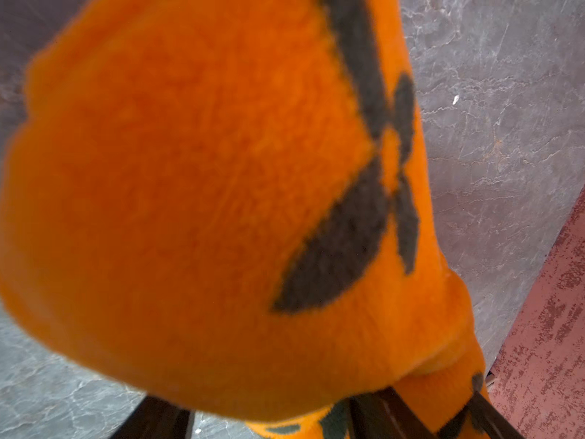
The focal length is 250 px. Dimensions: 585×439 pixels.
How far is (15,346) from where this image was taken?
97 millimetres

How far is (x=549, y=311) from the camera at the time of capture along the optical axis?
0.542 metres

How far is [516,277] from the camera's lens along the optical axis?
44.1 cm

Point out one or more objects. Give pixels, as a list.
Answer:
- rolled pillowcase (187,191)

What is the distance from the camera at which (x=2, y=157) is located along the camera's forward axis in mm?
78

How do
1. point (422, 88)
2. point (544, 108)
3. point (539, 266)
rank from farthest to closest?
point (539, 266) → point (544, 108) → point (422, 88)

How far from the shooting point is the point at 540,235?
437mm

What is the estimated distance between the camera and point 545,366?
1.777 feet

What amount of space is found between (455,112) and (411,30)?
8.3cm

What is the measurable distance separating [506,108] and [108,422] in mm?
390

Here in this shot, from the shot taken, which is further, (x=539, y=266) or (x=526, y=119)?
(x=539, y=266)

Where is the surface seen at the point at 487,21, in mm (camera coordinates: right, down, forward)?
(145, -139, 197)

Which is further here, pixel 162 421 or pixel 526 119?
pixel 526 119

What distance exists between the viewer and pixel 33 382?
105 mm

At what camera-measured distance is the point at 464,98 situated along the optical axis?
0.213 meters

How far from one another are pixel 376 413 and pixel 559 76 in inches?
15.39

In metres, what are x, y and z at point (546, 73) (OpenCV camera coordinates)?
(0.253, -0.138, 0.270)

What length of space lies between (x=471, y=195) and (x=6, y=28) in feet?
1.122
